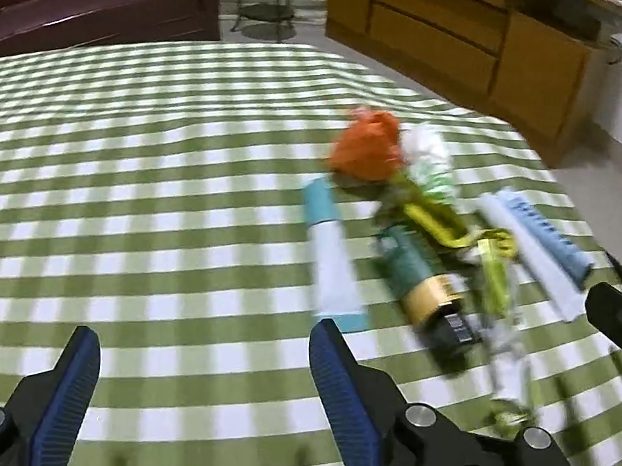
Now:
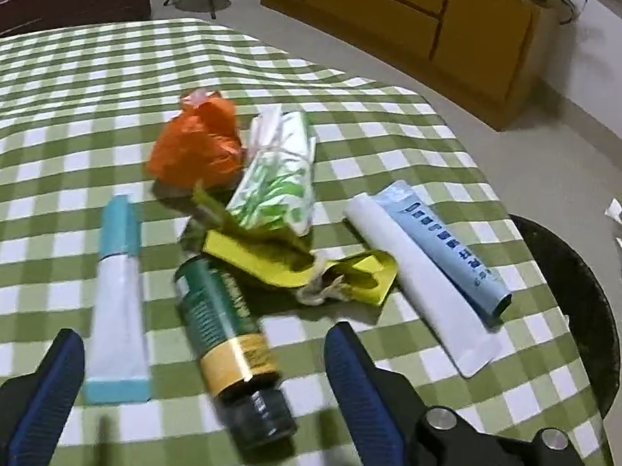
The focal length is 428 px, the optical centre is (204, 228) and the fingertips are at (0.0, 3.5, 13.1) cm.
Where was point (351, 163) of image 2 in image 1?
[471, 172]
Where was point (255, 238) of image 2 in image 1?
[432, 213]
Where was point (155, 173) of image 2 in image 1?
[338, 166]
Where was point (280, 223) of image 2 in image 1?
[443, 205]
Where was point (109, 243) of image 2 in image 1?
[315, 214]
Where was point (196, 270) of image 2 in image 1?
[396, 233]
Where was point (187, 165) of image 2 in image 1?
[367, 161]
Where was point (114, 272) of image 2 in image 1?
[327, 234]
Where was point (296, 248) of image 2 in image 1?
[454, 224]
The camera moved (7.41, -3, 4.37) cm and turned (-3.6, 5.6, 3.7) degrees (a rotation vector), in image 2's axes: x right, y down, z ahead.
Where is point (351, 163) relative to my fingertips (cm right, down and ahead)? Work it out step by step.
Match in image 1: (471, 172)
Lens distortion: too large to triangulate
Depth by eye: about 21.5 cm
Right of the camera: about 7.8 cm
Down from the camera: about -3.4 cm
From the fingertips = (right, down, depth) - fingertips = (7.8, -3.4, 21.5) - (0.0, 3.5, 13.1) = (7.8, -6.9, 8.4) cm
If I closed now, would that point be between the fingertips? no
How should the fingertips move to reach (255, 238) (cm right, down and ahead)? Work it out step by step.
Match in image 1: (432, 213)
Lens distortion: too large to triangulate
Depth by eye: about 15.6 cm
Right of the camera = (x - centre x) * depth / focal length = (255 - 204) * 15.6 / 428 = 1.9 cm
Down from the camera = (y - centre y) * depth / focal length = (238 - 228) * 15.6 / 428 = 0.4 cm
From the fingertips = (right, down, depth) - fingertips = (1.9, 0.4, 15.6) - (0.0, 3.5, 13.1) = (1.9, -3.1, 2.5) cm
If I closed now, would that point be between the fingertips? no
